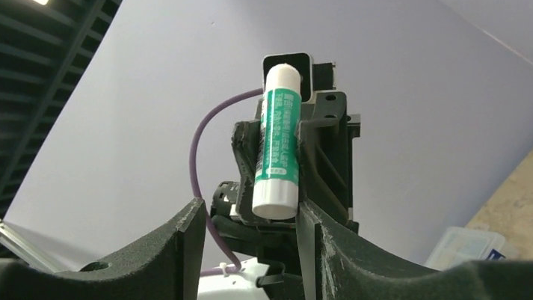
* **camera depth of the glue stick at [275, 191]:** 13.2 cm
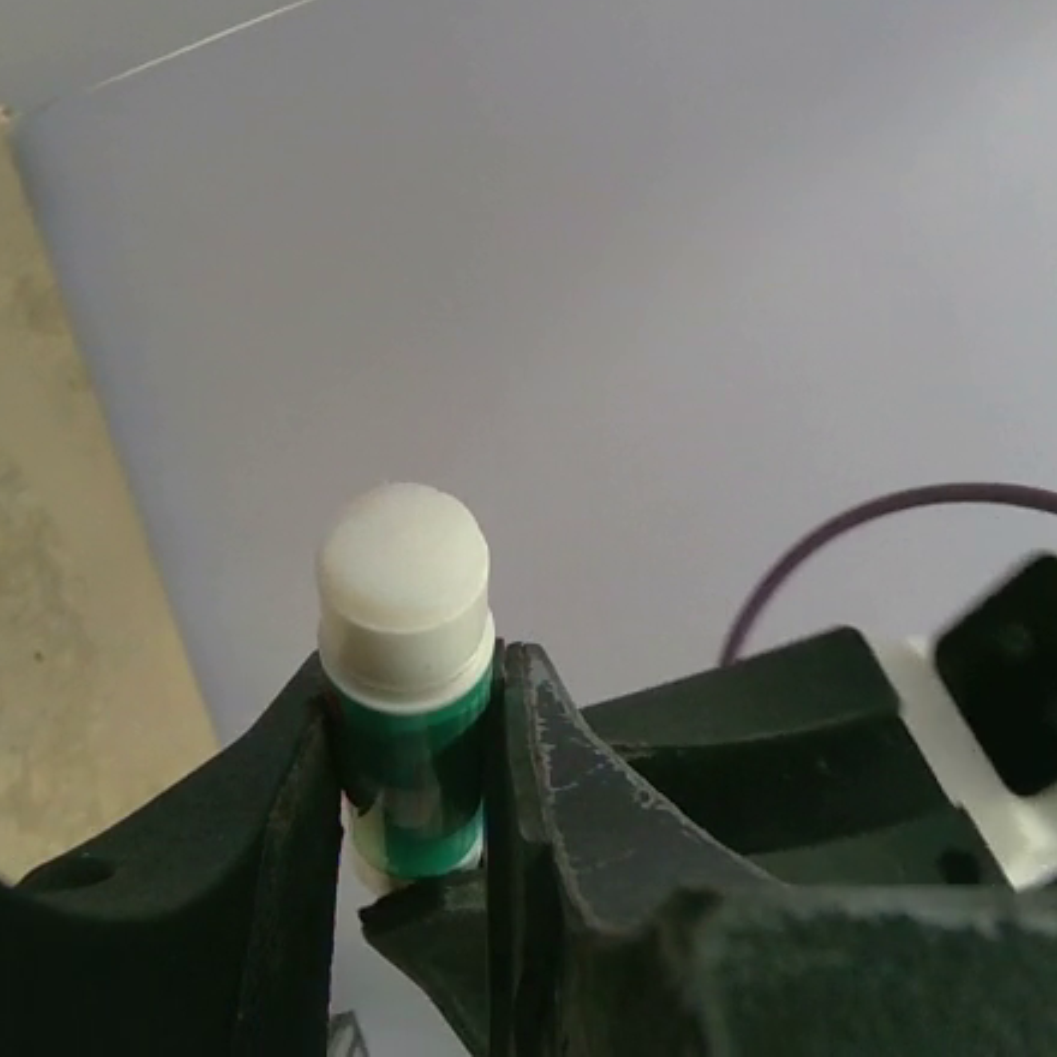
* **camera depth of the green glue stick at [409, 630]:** 10.4 cm
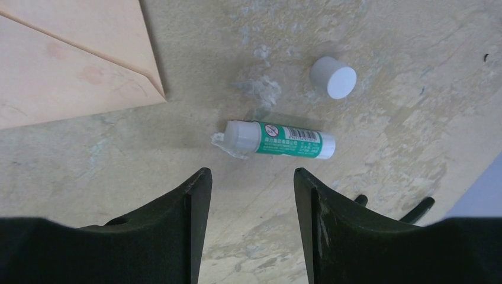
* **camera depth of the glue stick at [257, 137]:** 15.3 cm
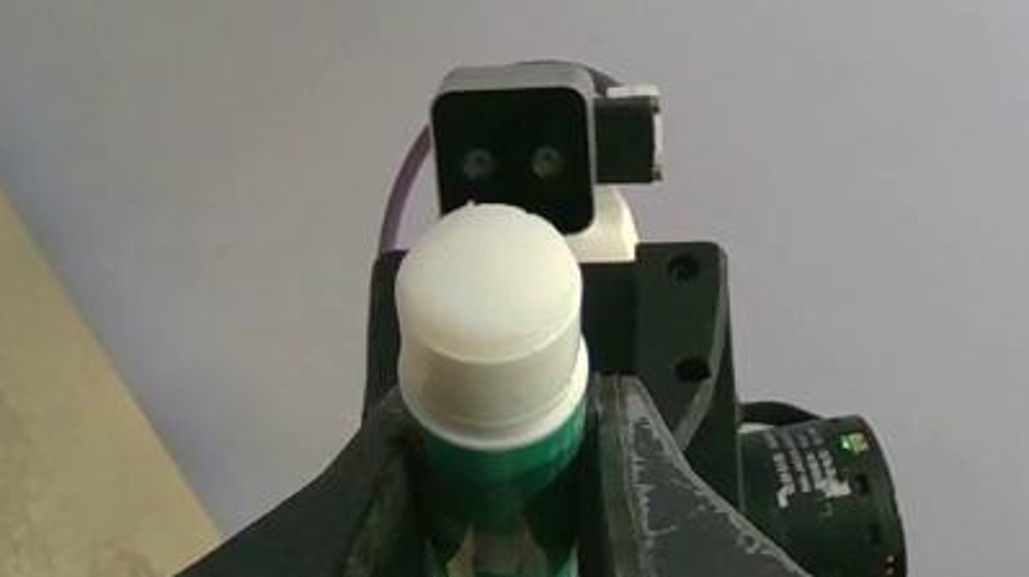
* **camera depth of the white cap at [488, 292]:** 10.5 cm
